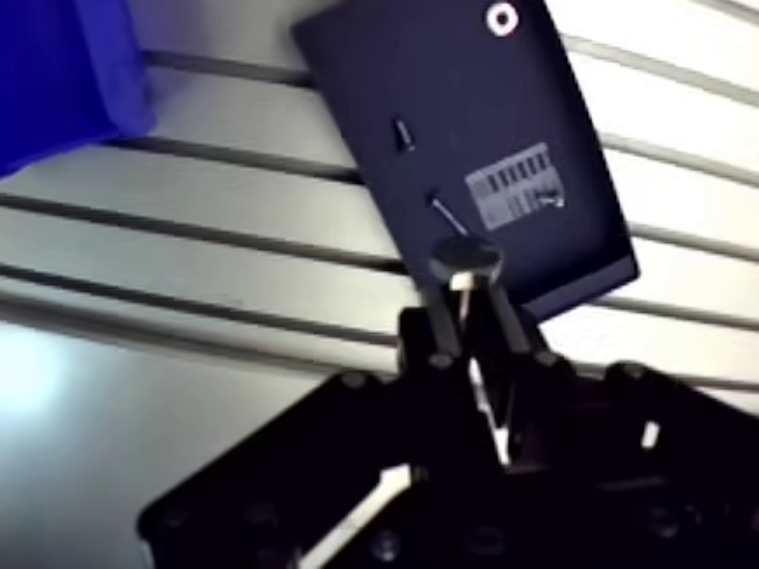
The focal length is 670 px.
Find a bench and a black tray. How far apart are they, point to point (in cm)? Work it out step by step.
Bench: pixel (758, 140), depth: about 36.3 cm
Black tray: pixel (378, 72), depth: about 35.0 cm
Difference in the image plane: about 24.7 cm
Depth difference = 36.3 - 35.0 = 1.3 cm
Straight-line distance = sqrt(difference in the image plane^2 + depth difference^2) = sqrt(24.7^2 + 1.3^2) = 24.7 cm
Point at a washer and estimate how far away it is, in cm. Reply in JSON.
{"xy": [500, 18], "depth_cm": 33.9}
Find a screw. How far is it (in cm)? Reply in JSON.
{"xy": [401, 136], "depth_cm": 35.8}
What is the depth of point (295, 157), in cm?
37.5
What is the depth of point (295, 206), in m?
0.387
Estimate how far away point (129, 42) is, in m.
0.337
